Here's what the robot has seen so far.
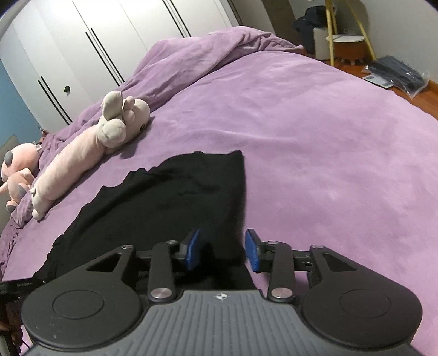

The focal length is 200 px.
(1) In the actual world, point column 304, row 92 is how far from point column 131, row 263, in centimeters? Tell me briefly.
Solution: About 36.9 cm, straight-line.
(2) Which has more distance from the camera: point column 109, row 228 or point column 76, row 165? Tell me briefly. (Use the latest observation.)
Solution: Point column 76, row 165, by depth.
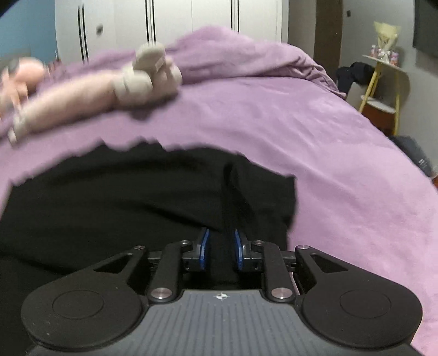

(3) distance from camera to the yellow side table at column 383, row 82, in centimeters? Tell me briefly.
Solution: 134.9 cm from the camera.
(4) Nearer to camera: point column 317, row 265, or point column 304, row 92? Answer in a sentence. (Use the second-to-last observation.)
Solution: That would be point column 317, row 265.
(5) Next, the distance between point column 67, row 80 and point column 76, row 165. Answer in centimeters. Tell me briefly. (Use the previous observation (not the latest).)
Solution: Somewhere around 183.9 cm.
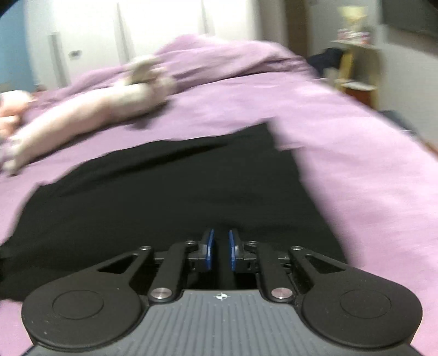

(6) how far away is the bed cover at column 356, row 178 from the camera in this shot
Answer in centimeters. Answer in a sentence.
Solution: The bed cover at column 356, row 178 sits about 20.0 cm away.
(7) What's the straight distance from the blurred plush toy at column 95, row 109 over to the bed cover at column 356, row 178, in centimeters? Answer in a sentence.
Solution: That's roughly 58.5 cm.
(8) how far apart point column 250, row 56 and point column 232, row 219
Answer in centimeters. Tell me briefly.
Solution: Just about 79.1 cm.
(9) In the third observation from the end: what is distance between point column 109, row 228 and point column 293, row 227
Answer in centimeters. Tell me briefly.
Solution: Somewhere around 27.1 cm.
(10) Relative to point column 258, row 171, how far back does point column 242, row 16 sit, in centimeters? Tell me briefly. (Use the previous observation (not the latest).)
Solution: Around 117.3 cm deeper.
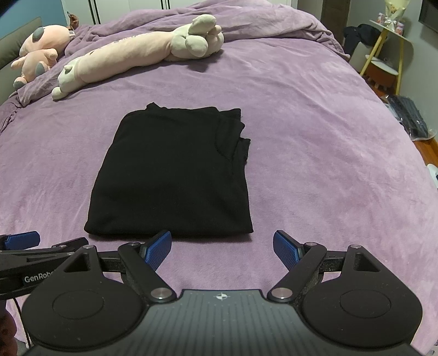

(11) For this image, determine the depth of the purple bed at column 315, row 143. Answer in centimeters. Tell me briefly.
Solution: Roughly 32.7 cm from the viewpoint.
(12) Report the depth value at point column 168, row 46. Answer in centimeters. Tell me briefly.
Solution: Roughly 51.9 cm.
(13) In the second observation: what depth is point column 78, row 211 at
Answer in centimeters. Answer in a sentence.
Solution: Its depth is about 18.5 cm.
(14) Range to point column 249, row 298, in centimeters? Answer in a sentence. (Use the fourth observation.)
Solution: I'd estimate 5.6 cm.
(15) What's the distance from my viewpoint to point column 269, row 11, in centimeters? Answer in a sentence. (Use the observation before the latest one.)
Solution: I'd say 252.9 cm.
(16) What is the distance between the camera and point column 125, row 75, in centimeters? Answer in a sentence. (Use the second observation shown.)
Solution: I'd estimate 40.5 cm.
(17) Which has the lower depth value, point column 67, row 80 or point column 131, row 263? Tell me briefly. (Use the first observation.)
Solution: Should be point column 131, row 263.
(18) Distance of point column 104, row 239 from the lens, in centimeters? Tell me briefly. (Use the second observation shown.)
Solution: 16.0 cm or so.
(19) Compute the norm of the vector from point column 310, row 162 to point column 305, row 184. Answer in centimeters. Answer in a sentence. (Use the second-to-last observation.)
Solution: The distance is about 4.9 cm.
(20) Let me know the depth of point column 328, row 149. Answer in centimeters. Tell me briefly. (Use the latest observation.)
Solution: Approximately 31.6 cm.
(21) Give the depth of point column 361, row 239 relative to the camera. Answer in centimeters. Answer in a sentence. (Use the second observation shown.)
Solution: That's 15.2 cm.
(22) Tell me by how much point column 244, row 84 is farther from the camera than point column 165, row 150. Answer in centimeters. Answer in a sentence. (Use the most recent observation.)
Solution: It's 15.4 cm deeper.
